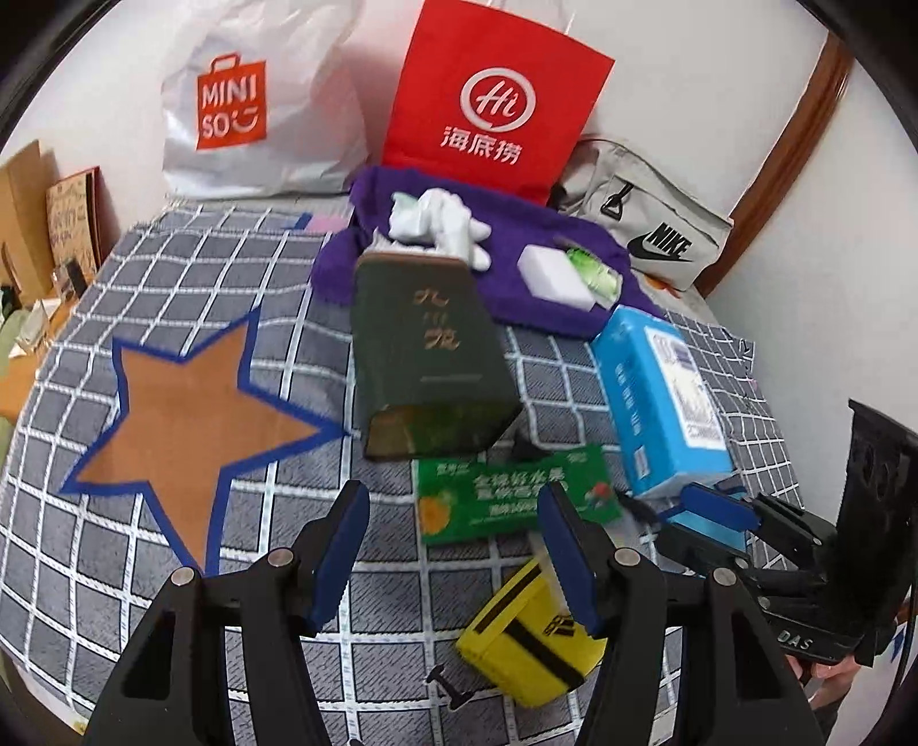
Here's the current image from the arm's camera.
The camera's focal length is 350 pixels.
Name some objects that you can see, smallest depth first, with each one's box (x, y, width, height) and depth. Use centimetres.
1. yellow pouch: [457, 559, 148, 149], 15.0 cm
2. dark green box: [352, 252, 170, 208], 16.8 cm
3. green snack packet: [418, 445, 202, 99], 19.3 cm
4. blue carton: [592, 306, 142, 192], 22.3 cm
5. white plush toy: [388, 188, 103, 83], 27.3 cm
6. green snack packet: [566, 243, 57, 67], 35.6 cm
7. purple cloth: [310, 166, 352, 173], 40.8 cm
8. white nike bag: [555, 138, 178, 152], 42.4 cm

